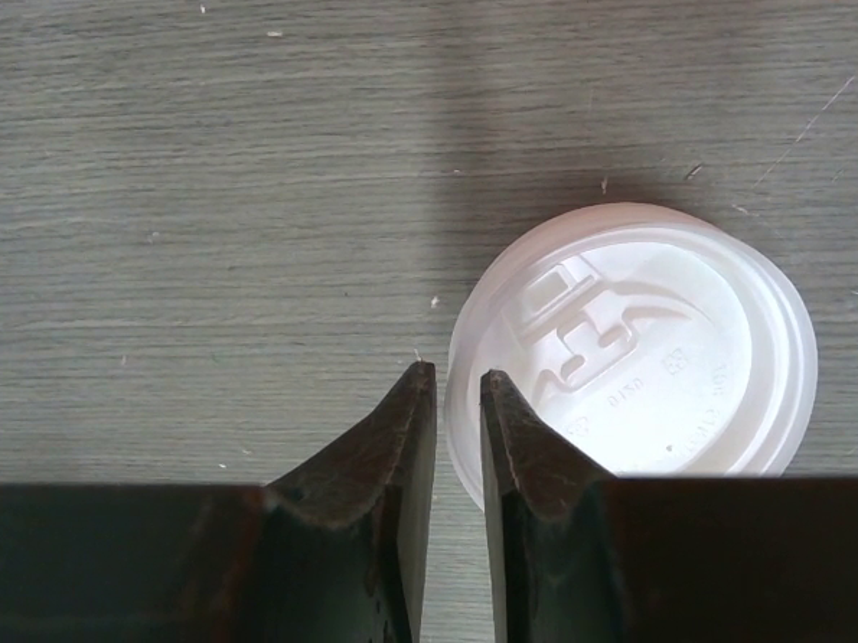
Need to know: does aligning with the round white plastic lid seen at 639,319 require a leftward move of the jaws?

Nope.

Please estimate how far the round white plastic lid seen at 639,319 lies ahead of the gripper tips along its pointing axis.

Roughly 22 millimeters.

